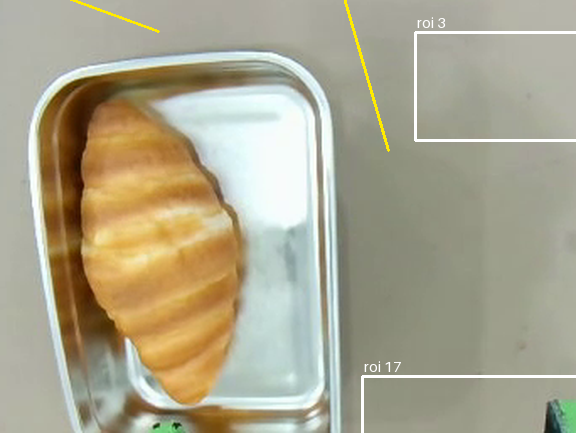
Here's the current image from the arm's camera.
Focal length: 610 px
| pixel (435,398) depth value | 292 millimeters |
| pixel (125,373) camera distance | 317 millimeters |
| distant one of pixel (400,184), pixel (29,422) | pixel (29,422) |
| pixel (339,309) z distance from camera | 295 millimeters |
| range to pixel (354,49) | 279 millimeters |
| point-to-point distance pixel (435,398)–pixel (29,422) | 243 millimeters |
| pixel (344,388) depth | 299 millimeters |
